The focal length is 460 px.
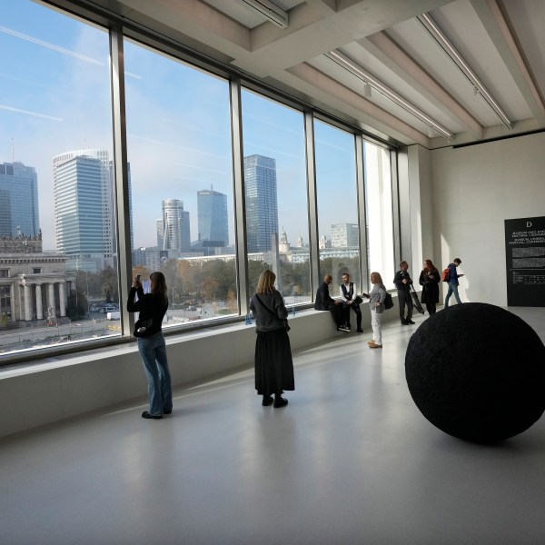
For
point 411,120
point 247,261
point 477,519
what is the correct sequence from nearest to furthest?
point 477,519 < point 247,261 < point 411,120

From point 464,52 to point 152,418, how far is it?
348 inches

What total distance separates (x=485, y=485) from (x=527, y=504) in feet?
1.06

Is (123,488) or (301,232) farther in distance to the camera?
(301,232)

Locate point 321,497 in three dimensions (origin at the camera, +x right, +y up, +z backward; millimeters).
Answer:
(354, -1638, -3350)

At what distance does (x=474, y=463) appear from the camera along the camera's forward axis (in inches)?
150

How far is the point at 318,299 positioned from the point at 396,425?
18.9 ft

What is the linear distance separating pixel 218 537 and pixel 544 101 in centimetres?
1372

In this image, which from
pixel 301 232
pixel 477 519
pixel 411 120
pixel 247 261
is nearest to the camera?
pixel 477 519

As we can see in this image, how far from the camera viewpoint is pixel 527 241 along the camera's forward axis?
557 inches

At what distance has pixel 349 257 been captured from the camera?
42.0 ft

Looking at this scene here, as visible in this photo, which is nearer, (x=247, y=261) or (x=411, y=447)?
(x=411, y=447)

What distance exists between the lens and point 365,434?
4.60 meters

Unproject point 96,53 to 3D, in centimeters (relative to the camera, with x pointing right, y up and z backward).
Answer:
(-256, 319, -669)

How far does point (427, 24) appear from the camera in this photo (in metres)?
7.76

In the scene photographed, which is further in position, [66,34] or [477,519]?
[66,34]

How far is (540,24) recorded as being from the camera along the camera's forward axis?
325 inches

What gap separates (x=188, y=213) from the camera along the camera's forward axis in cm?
804

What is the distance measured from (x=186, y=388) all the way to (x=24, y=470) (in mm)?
2733

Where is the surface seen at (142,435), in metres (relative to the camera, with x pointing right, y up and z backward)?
(-1.35, -1.69, -4.75)

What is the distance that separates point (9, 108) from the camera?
5762 mm

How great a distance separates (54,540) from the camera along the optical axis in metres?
2.94

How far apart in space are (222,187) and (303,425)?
5.16 m
